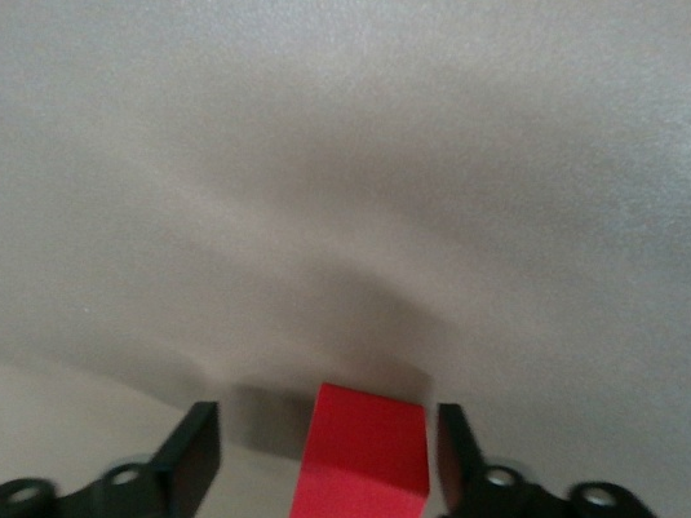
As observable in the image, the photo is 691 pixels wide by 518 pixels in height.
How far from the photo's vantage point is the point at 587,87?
0.11 m

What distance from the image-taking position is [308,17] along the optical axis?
11.6 cm

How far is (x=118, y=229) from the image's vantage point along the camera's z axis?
0.466ft

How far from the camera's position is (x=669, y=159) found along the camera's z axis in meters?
0.12

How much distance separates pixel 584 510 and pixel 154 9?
5.73 inches

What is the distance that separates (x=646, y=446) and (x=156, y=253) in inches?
6.08

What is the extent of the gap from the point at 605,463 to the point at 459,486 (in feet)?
0.20

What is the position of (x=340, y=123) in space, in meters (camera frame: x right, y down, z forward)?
(-0.001, -0.034, 0.124)

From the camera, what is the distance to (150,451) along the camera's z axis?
0.17 meters

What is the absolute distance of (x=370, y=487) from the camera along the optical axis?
122mm

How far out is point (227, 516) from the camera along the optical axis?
177 mm

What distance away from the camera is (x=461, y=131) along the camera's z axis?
0.396 feet

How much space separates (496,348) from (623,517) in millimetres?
53

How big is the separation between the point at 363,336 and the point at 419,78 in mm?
72

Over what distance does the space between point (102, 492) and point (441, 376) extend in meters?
0.09

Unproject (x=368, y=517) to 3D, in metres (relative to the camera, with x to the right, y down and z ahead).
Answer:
(0.006, 0.064, 0.123)

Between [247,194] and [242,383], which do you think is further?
[242,383]

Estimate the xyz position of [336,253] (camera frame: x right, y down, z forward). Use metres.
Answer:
(-0.002, -0.001, 0.136)

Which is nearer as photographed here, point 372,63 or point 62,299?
point 372,63

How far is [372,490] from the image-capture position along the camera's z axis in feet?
0.40

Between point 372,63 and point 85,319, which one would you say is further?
point 85,319
